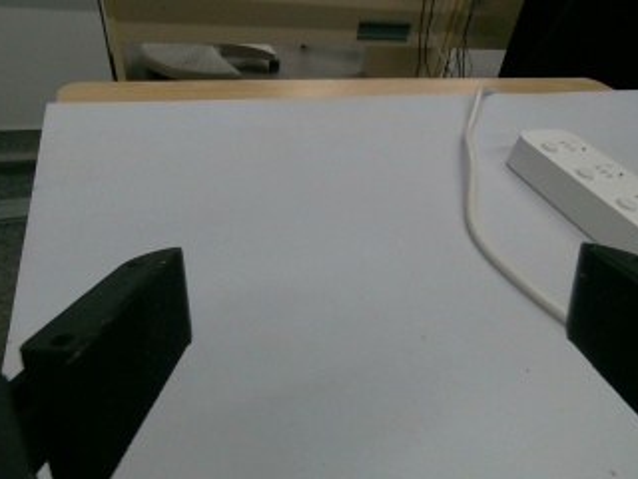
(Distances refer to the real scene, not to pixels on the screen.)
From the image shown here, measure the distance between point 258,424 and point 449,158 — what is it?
0.29 metres

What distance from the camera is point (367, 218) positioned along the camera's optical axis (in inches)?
12.40

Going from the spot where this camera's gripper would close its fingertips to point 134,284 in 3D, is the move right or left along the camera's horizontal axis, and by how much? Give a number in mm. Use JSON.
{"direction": "left", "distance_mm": 47}

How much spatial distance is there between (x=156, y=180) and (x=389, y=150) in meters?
0.20

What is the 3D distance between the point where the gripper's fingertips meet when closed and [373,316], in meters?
0.14

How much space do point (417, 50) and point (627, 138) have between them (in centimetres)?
126.6

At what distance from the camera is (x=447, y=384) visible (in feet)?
0.72

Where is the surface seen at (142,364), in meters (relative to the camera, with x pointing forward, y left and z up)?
(0.079, 0.032, -0.023)

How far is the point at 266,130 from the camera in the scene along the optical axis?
0.39m

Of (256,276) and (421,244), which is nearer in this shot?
(256,276)

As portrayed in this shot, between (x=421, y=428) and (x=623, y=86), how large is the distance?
1.26 meters

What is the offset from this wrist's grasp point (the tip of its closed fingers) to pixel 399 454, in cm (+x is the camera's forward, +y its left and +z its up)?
(7.7, -2.3, -8.8)

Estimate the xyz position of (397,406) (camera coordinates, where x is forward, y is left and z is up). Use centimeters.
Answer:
(20.8, -3.8, -8.0)

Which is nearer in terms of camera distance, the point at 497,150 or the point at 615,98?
the point at 497,150

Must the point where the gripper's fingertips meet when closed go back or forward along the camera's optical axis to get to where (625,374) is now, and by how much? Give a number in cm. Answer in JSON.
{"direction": "back", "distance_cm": 3.4}

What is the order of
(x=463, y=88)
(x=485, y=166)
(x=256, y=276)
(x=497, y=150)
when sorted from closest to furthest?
(x=256, y=276), (x=485, y=166), (x=497, y=150), (x=463, y=88)

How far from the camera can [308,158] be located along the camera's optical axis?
36.6cm

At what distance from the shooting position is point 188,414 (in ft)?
0.64

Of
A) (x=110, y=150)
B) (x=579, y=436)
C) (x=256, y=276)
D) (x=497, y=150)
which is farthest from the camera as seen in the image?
(x=497, y=150)

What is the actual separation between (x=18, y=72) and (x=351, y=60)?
5.061ft

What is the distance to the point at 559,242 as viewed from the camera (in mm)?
321

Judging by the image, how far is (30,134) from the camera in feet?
4.37

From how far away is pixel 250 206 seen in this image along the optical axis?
0.31 metres

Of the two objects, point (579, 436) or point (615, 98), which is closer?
point (579, 436)

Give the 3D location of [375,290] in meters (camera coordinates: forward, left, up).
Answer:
(0.262, -0.035, -0.031)

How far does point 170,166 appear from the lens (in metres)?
0.33

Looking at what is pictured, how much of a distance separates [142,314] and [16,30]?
1.44 meters
